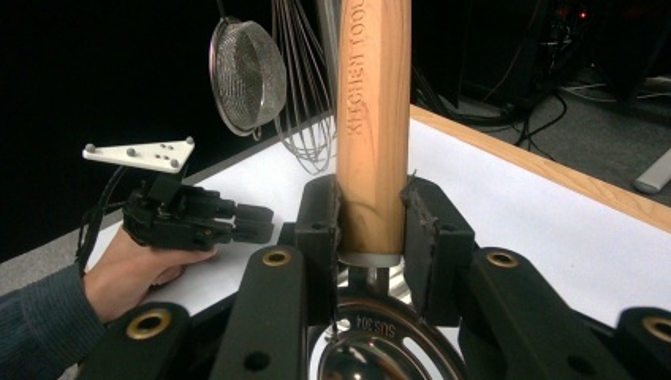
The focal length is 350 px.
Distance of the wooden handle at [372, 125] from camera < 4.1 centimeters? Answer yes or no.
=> No.
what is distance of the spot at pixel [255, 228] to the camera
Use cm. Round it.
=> About 35 centimeters.
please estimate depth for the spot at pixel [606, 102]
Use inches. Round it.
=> About 63 inches.
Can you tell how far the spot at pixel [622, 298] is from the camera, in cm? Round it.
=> About 30 centimeters.
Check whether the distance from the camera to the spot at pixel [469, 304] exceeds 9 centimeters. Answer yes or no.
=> No.
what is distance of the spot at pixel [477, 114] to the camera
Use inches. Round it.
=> About 65 inches.
